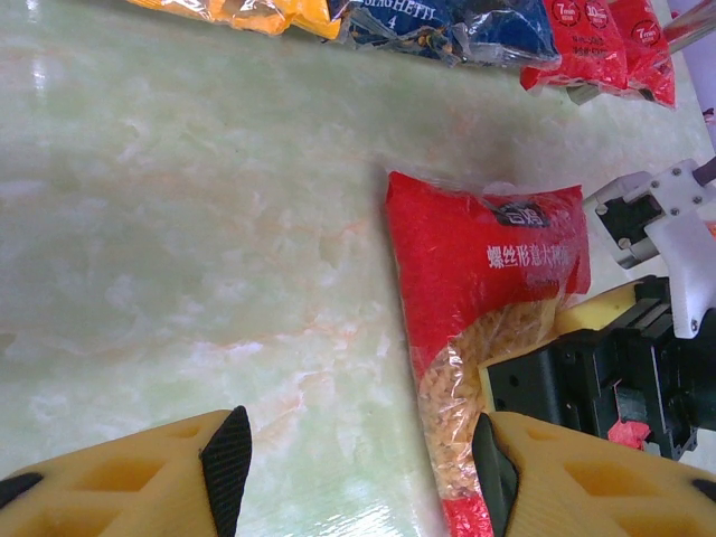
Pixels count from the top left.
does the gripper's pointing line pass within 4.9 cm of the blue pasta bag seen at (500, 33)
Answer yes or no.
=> no
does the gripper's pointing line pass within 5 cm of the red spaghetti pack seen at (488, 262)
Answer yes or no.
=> no
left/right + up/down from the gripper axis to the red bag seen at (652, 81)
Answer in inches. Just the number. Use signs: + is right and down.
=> (8.6, -1.4)
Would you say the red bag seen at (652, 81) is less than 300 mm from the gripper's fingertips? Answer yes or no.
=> no
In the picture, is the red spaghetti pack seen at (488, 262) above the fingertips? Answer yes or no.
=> yes
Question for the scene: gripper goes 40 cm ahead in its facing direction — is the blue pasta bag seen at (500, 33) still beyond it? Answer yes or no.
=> no
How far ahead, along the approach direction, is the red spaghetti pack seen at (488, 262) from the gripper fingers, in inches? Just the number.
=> 6.3
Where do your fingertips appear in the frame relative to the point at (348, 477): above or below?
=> above
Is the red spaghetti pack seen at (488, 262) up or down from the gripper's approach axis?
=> down
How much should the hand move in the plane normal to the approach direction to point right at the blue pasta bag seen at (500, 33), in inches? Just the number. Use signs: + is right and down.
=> (2.9, -2.7)
